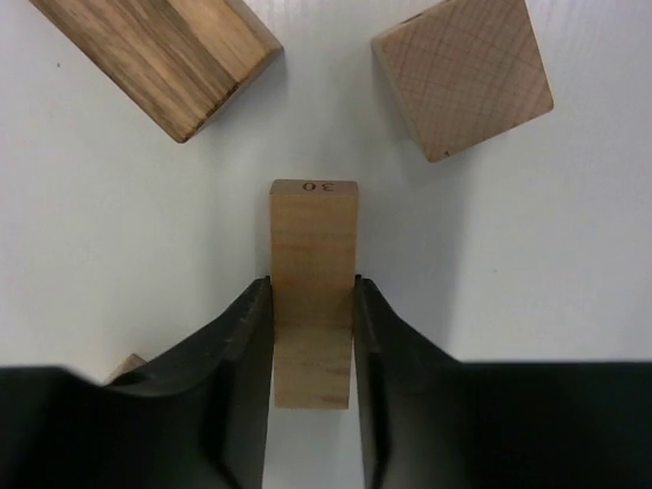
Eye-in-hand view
**What distance separates the spot at (21, 11) from the camera?**
~120mm

**80mm: is the spot at (368, 249) farther than that from the camera?**
yep

**Would you say the spot at (163, 331) is behind the spot at (339, 80), depth-wise, from the camera's view?**
yep

**Which of the two, the spot at (238, 76) or the spot at (299, 153), is further from the camera?**
the spot at (299, 153)

**Calculate the distance from the spot at (339, 80) to the spot at (238, 76).**
~35mm

**Need depth of the spot at (187, 247) from the camera.**
~146mm

**Measure the straight-line distance from the spot at (299, 153) to the spot at (21, 11).**
~81mm

